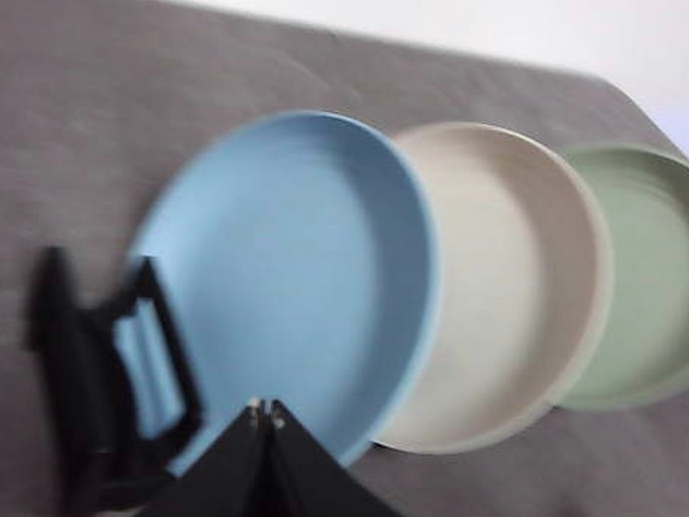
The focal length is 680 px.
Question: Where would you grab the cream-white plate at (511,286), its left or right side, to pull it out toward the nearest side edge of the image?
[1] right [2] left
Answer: 1

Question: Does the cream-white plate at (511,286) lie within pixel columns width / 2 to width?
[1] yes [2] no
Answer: 1

